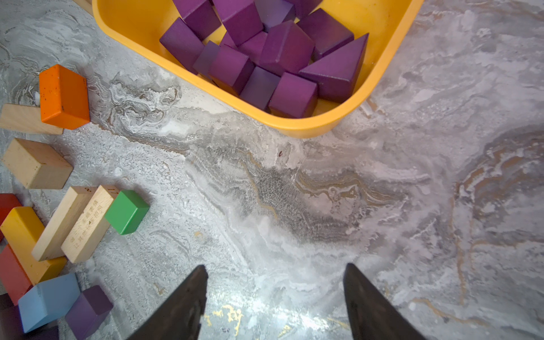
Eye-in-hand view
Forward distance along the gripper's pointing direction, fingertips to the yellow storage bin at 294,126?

Approx. 45 millimetres

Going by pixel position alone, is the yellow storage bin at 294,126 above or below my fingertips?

Above

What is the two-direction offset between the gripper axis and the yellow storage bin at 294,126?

Right 12 millimetres and up 58 millimetres

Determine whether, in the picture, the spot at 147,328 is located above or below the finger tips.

Below

